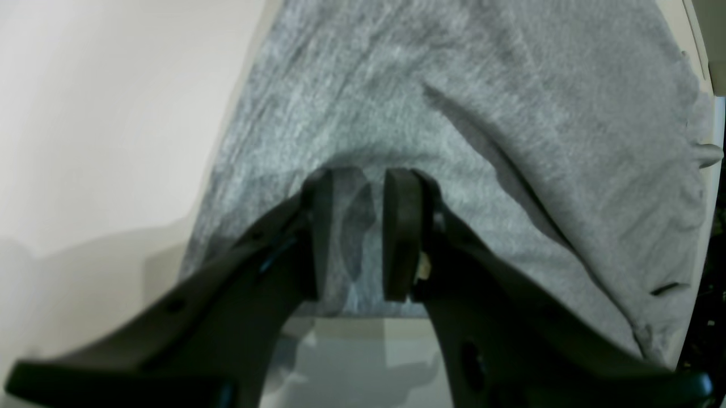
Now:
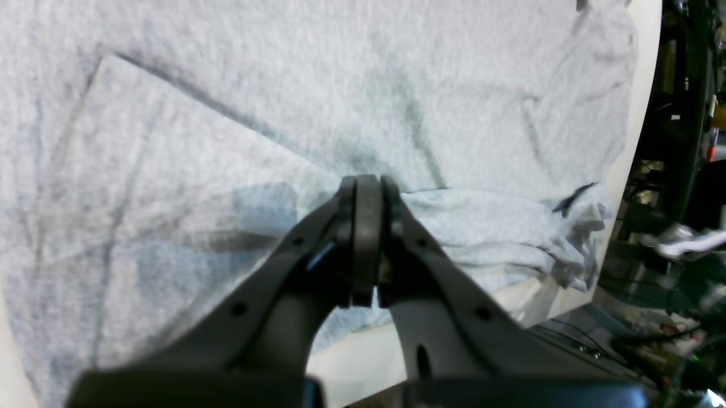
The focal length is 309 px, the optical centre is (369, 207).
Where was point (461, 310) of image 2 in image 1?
on the gripper
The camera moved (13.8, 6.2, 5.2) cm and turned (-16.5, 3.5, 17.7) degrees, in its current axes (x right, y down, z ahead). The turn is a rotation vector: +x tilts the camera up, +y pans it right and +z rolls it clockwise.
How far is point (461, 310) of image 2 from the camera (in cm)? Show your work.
Match in image 1: it moves with the camera, so can't triangulate
Depth ~ 6.3 cm
